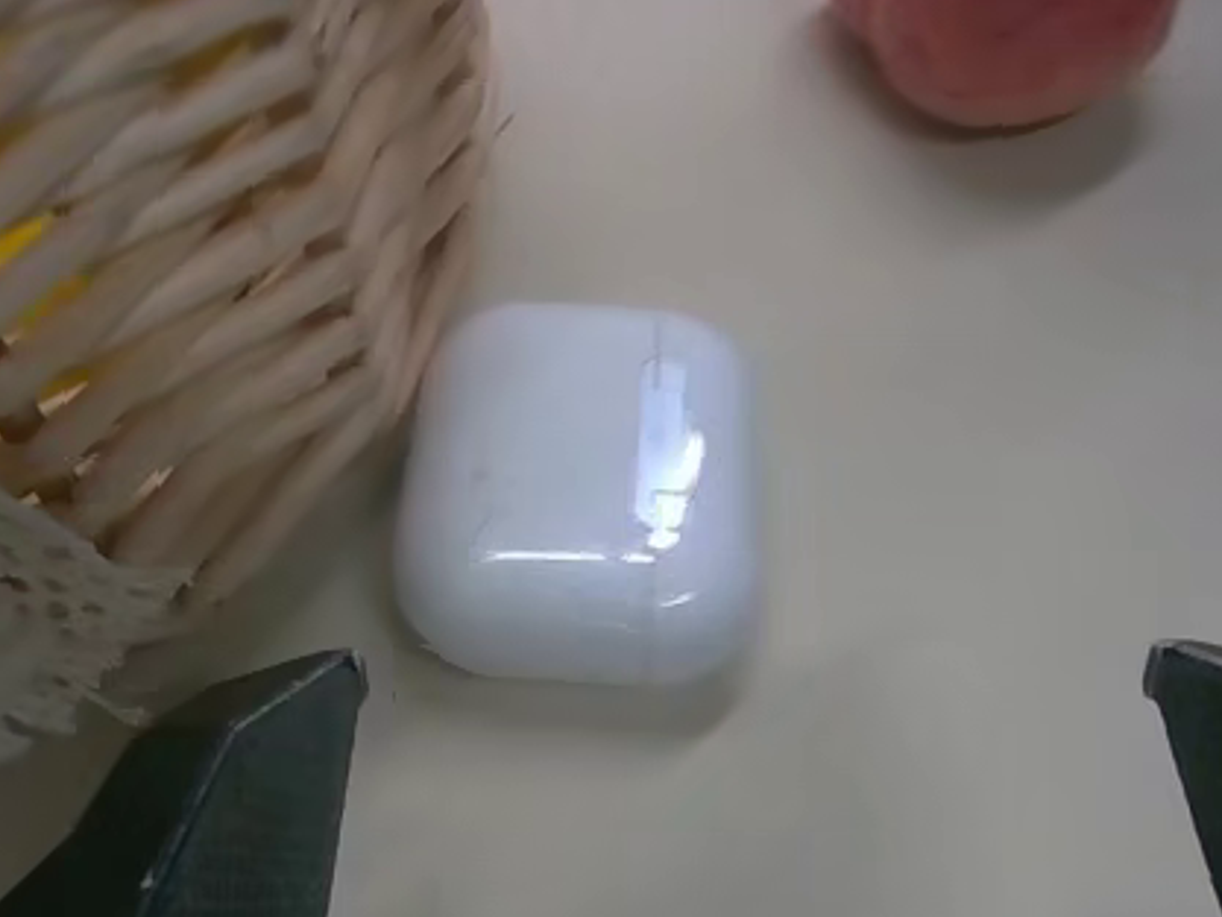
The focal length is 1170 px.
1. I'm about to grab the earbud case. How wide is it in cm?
4.6 centimetres
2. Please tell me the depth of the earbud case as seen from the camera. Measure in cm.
14.6 centimetres
